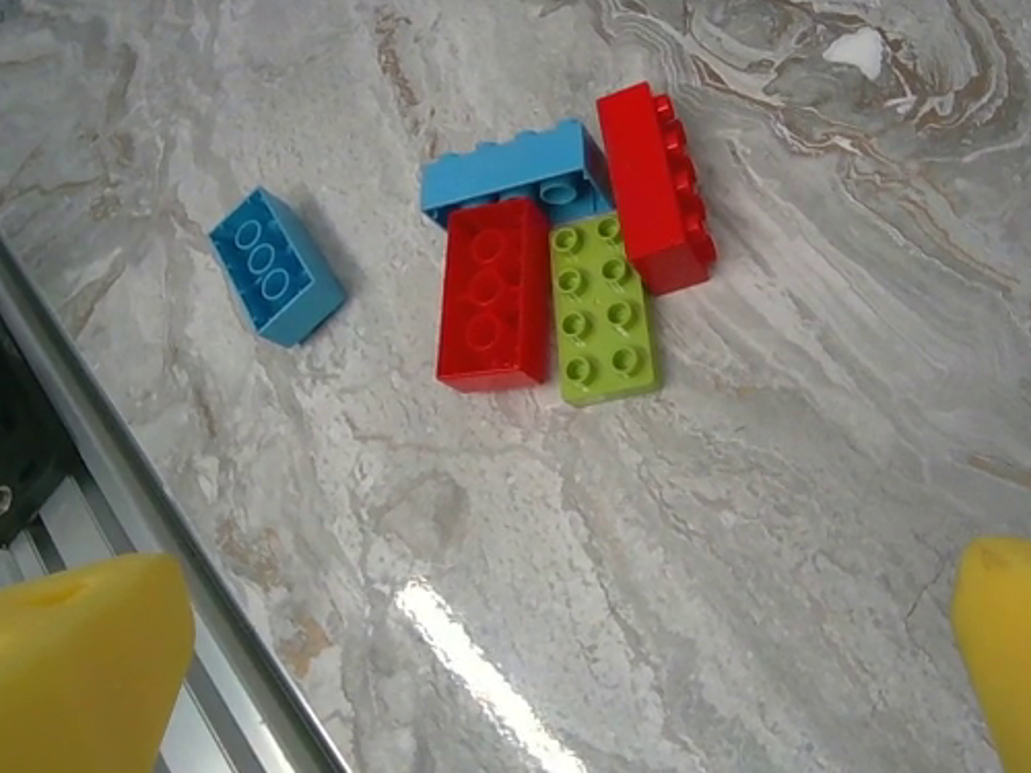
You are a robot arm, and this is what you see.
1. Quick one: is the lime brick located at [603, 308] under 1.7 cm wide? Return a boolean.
false
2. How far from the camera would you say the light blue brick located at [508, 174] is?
28.0 cm
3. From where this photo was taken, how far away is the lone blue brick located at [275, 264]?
32.2 cm
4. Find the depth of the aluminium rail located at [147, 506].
33.0 cm
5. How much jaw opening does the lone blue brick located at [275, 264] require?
3.6 cm
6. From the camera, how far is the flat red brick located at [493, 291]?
28.3 cm
